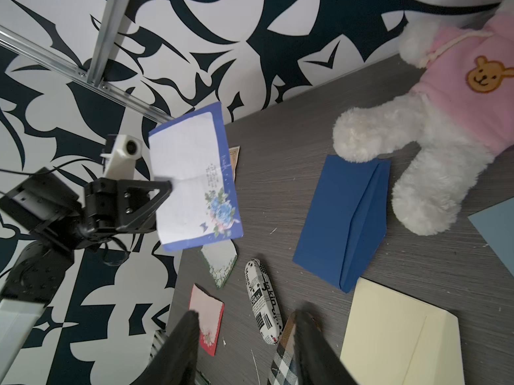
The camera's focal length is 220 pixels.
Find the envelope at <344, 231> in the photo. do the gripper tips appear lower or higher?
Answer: The gripper tips are lower in the photo.
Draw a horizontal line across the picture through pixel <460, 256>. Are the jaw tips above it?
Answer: No.
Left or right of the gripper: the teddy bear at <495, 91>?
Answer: My answer: right.
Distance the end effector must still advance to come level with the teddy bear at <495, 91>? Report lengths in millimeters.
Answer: 190 mm more.
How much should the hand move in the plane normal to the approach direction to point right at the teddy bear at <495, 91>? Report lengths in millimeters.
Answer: The gripper should go 254 mm right and 75 mm up.
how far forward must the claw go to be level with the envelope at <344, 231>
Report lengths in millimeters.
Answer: 266 mm more.
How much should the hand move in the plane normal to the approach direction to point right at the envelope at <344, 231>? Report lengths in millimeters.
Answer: The alignment correction needed for the envelope at <344, 231> in gripper coordinates is 166 mm right and 145 mm down.
